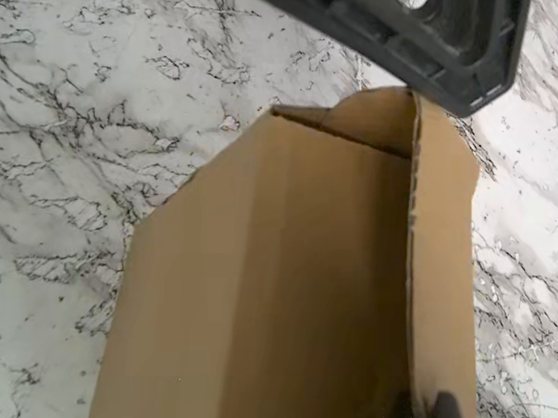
what depth is pixel column 283, row 402 at
(in cm) Answer: 11.1 centimetres
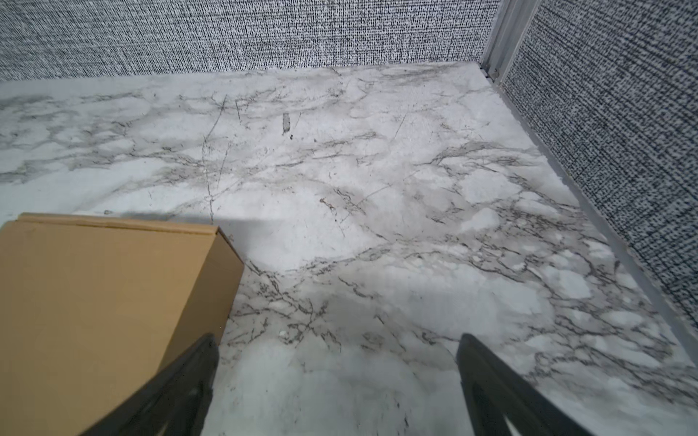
what depth is pixel column 479, row 352 at
(in cm) Answer: 8.3 centimetres
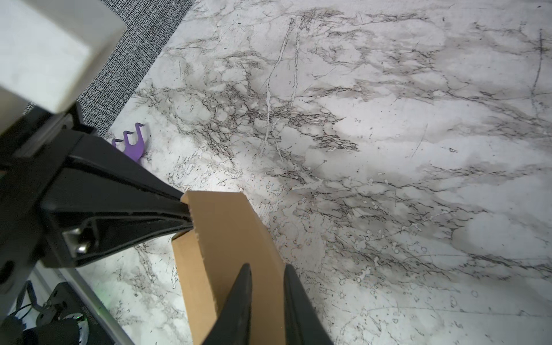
what depth is pixel column 340, row 241 at
(in cm) Answer: 25.5 centimetres
